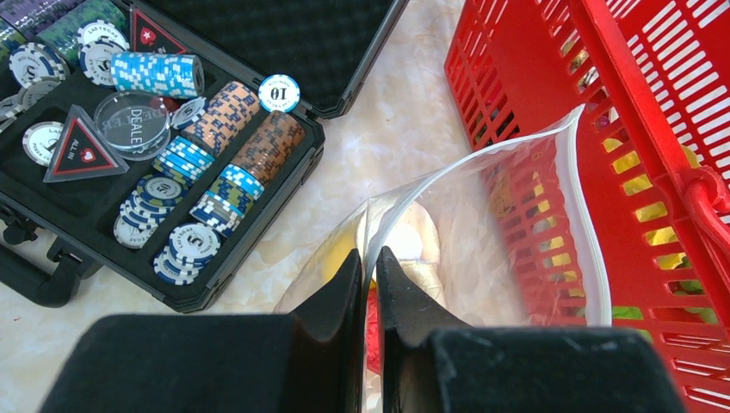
The gripper must shift which way to line up with the basket located at 543,58, left or right? Use a full sentence. -> In the photo, the basket located at 543,58 is found to the right of the gripper.
Guess how far the basket located at 543,58 is from the lens. (Unit: centimeters) Use a full sentence. -> Seen from the camera, the basket located at 543,58 lies at a depth of 28.3 centimeters.
